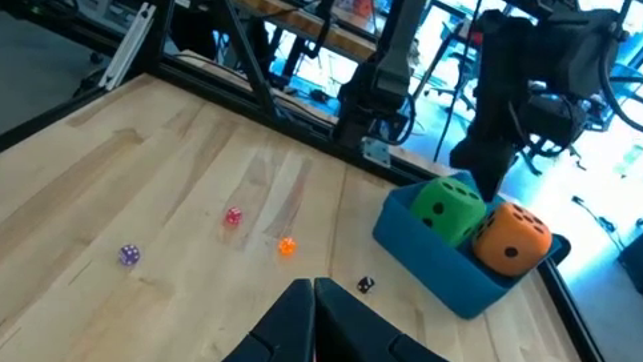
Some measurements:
The blue tray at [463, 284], relative to the gripper: left side or right side? right
How far does the hand have to reach forward to get level with the blue tray? 35.2 centimeters
